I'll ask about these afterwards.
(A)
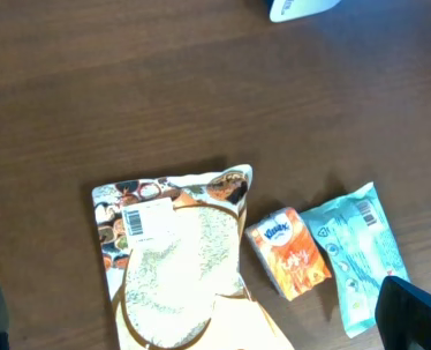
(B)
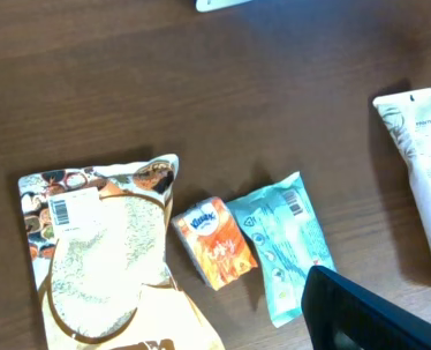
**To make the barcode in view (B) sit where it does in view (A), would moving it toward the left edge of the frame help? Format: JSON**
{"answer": "no"}

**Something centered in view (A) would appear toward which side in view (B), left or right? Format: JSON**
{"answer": "left"}

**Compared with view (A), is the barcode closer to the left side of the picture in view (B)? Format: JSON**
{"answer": "yes"}

